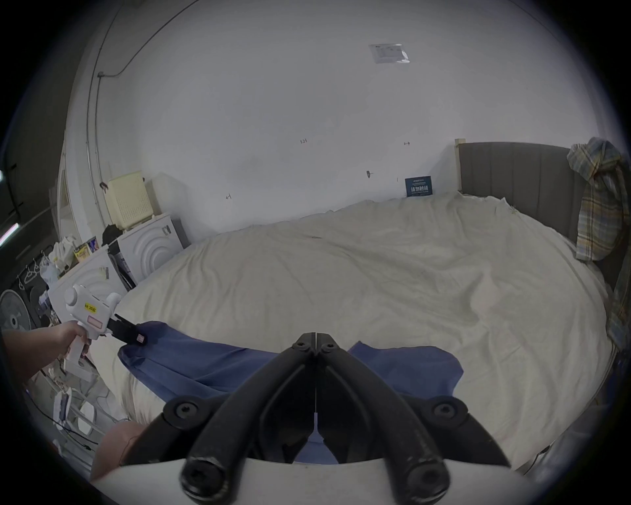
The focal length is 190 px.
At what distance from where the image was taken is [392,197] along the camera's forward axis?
105.8 centimetres

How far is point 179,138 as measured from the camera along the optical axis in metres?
1.060

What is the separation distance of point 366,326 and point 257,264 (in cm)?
44.5

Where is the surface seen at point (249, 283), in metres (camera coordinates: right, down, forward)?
(-0.197, 0.090, 0.528)

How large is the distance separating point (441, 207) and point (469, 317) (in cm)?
60.1

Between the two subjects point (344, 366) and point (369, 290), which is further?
point (369, 290)

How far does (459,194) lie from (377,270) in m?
0.745

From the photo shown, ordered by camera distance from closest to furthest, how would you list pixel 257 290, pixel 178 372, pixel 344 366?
pixel 344 366, pixel 178 372, pixel 257 290

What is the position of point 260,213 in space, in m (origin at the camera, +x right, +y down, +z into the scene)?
(-0.388, -0.275, 1.253)

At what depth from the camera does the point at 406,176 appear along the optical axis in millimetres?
984

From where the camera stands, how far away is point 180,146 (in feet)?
3.578

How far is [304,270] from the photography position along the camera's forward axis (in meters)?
0.517

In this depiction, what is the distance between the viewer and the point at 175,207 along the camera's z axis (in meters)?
1.359

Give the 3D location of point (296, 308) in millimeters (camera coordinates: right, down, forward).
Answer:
(-40, 120, 393)

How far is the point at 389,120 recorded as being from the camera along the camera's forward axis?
0.856m

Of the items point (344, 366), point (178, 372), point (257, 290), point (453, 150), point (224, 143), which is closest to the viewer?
point (344, 366)

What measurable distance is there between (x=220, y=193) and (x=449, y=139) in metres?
1.607

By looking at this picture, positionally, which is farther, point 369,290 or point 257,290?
point 257,290

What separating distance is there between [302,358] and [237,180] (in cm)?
133.8

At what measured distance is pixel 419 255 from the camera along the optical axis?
1.393 feet

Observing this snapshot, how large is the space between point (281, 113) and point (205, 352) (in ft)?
4.032

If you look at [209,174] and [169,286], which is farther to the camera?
[209,174]

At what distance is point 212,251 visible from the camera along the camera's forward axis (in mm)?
926
